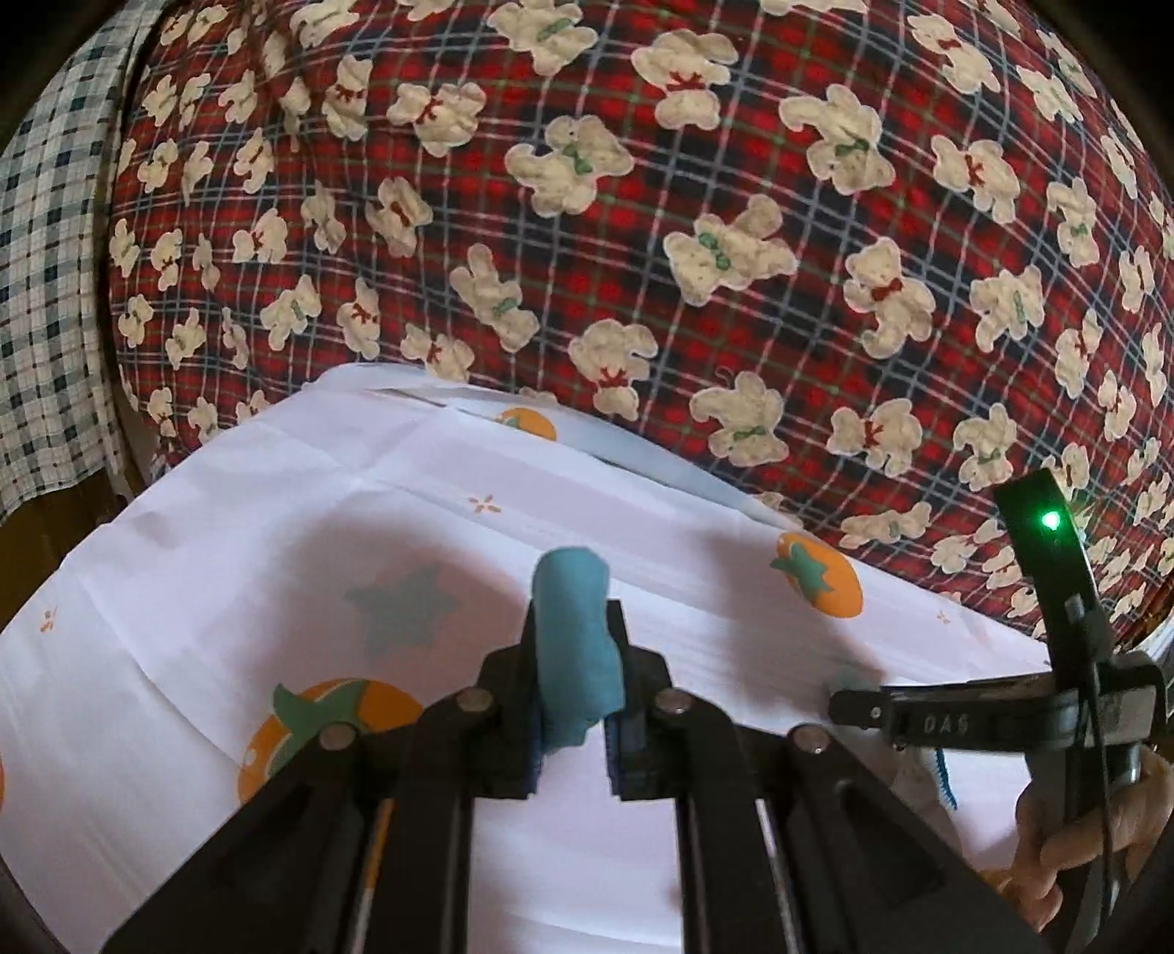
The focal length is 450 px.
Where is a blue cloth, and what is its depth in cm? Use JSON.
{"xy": [580, 671], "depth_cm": 7.6}
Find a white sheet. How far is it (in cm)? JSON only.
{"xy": [263, 564], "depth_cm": 18.3}
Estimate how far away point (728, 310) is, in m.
0.239
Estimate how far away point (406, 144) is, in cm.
22.0
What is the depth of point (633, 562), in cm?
26.3
